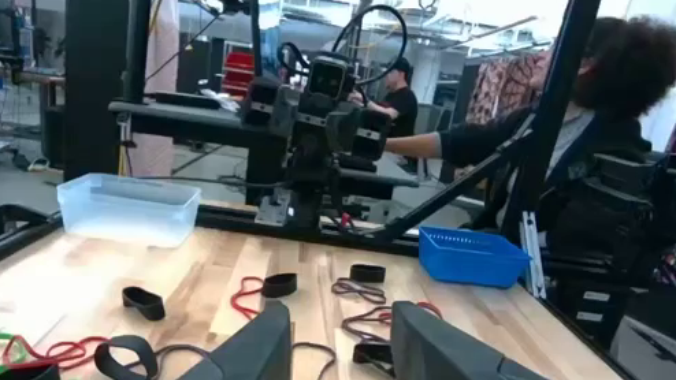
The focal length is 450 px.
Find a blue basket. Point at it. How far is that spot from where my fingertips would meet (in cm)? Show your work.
Where the fingertips would meet: at (343, 319), depth ≈ 11.0 cm
Blue basket: at (467, 257), depth ≈ 65.2 cm
Forward = object depth - fingertip depth = 65.2 - 11.0 = 54.2 cm
Right of the fingertips ≈ 23.3 cm
Down from the fingertips ≈ 0.4 cm
Straight-line distance = √(forward² + right² + down²) = √(54.2² + 23.3² + 0.4²) = 59.0 cm
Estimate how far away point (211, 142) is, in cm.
100.9
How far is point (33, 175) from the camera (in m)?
3.77
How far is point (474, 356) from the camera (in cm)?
7.6
